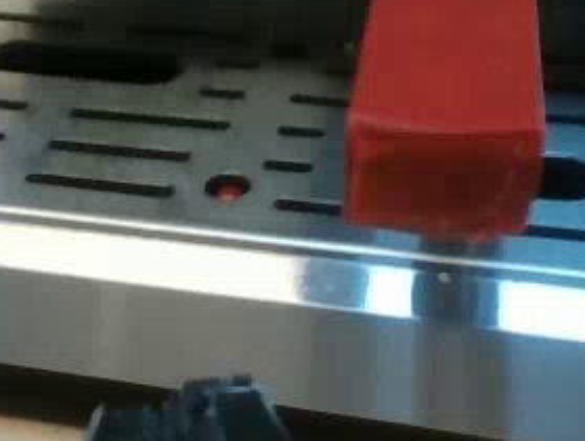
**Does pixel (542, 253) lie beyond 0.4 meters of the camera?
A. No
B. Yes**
A

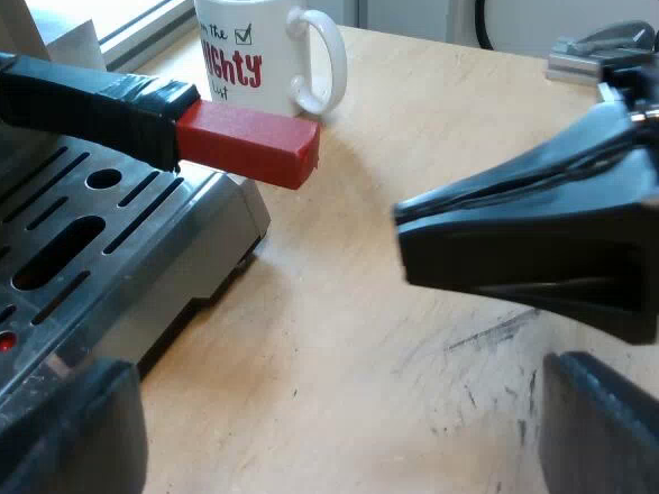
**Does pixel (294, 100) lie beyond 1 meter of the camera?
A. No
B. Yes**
A

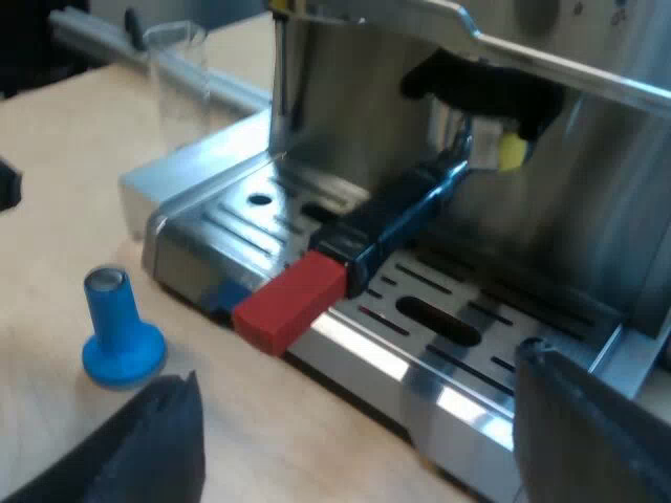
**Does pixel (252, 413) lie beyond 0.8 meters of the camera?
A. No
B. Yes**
A

